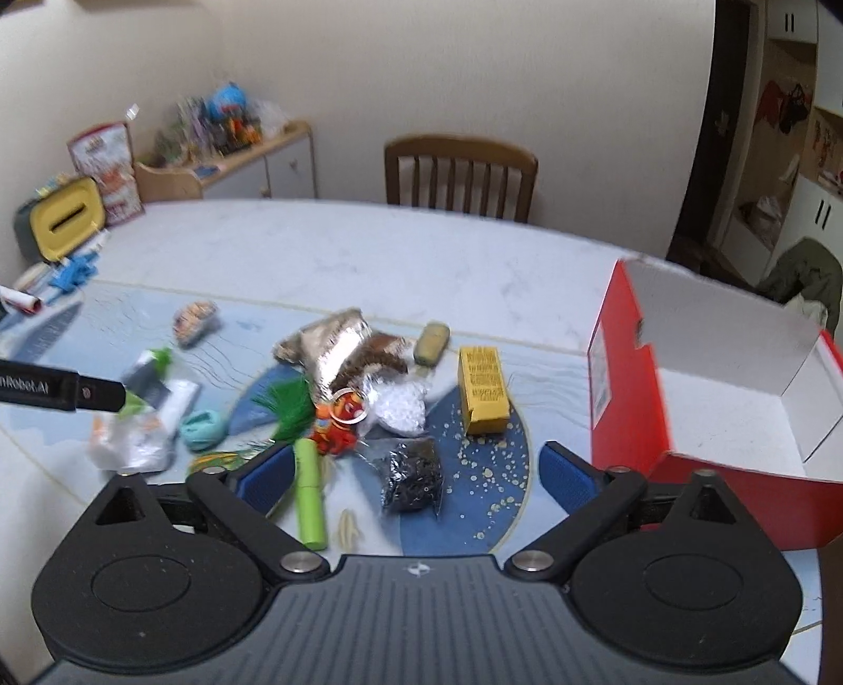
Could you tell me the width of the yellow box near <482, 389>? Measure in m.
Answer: 0.035m.
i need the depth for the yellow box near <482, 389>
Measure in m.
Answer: 0.293m.
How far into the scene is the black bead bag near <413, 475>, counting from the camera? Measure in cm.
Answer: 23.7cm.
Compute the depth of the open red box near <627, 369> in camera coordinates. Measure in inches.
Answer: 9.6in.
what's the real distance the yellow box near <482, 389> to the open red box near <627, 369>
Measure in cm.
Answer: 10.8cm.
